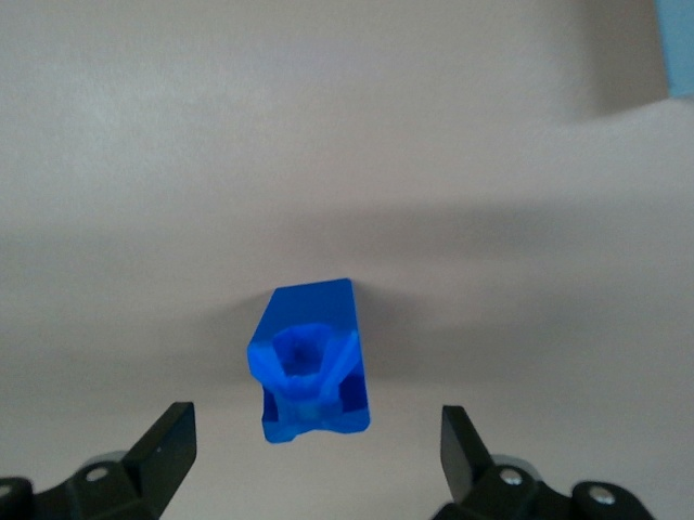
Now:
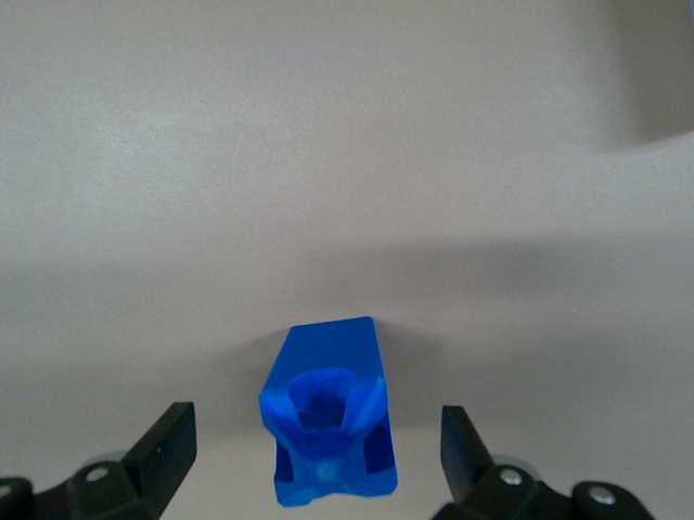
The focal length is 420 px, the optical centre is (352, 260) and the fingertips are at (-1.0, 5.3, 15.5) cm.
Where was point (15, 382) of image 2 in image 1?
[16, 343]
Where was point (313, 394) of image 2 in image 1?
[296, 347]
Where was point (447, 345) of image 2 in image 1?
[420, 303]
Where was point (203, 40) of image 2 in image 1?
[183, 12]
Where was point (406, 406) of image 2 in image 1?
[382, 359]
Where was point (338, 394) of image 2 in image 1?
[317, 346]
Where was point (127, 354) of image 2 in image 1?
[121, 315]
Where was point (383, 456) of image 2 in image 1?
[357, 398]
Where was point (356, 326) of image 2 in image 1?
[335, 287]
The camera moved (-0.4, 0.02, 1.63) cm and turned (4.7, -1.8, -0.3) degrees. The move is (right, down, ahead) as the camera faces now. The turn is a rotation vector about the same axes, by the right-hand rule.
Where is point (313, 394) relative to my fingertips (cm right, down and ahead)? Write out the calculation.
In image 1: (296, 347)
Lens distortion: small, but the point shifts too little to triangulate reliably
Estimated depth: about 15.9 cm
Right of the camera = (x - centre x) * depth / focal length = (313 - 352) * 15.9 / 420 = -1.5 cm
Down from the camera = (y - centre y) * depth / focal length = (394 - 260) * 15.9 / 420 = 5.1 cm
From the fingertips = (right, down, depth) - fingertips = (-1.5, 5.1, 15.9) - (-1.0, 5.3, 15.5) = (-0.5, -0.2, 0.4) cm
Would the fingertips close on that exact spot? yes
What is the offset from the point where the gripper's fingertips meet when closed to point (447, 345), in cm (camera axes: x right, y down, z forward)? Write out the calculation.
In image 1: (420, 303)
Lens distortion: small
Corrected for the turn = (420, 303) rotated by (-4.7, 1.8, 0.3) degrees = (434, 339)
Disparity in x = 434 - 447 = -13 px
Pixels from centre = 434 - 352 = 82 px
Depth = (focal length * move right - pixels from centre * move ahead) / disparity = (420 * (-0.4) - 82 * 1.63) / (-13) = (-168 - 133.66) / (-13) = -301.66 / (-13) = 23.2 cm
Right of the camera = (x - centre x) * depth / focal length = (447 - 352) * 23.2 / 420 = 5.2 cm
Down from the camera = (y - centre y) * depth / focal length = (345 - 260) * 23.2 / 420 = 4.7 cm
From the fingertips = (right, down, depth) - fingertips = (5.2, 4.7, 23.2) - (-1.0, 5.3, 15.5) = (6.2, -0.6, 7.7) cm
Would the fingertips close on that exact spot? no
